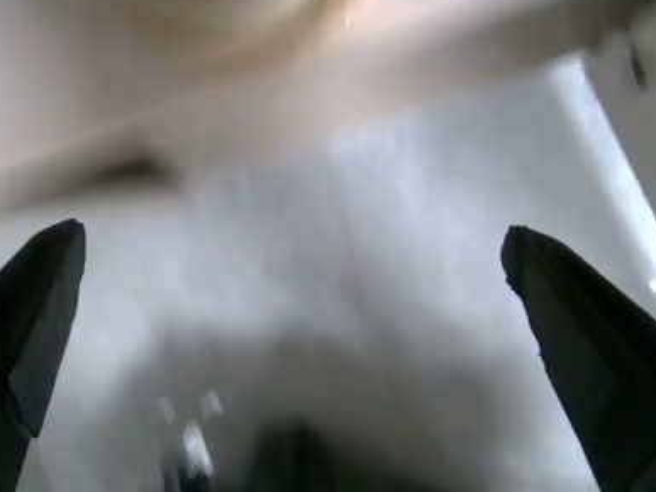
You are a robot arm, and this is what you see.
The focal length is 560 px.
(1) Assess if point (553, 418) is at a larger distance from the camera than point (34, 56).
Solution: yes
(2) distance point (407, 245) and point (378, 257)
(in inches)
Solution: 1.5
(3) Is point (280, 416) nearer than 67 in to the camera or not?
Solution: yes
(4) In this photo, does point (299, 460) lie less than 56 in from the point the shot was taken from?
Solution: yes
